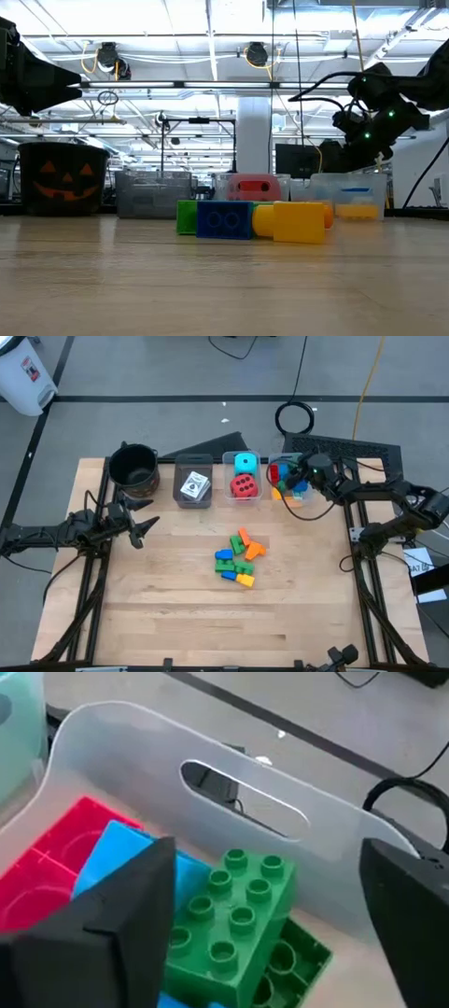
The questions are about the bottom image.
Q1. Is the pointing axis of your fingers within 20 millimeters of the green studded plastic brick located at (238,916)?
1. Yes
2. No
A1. 2.

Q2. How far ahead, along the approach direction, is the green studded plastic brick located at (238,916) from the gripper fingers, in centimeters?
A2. 2.0 centimeters

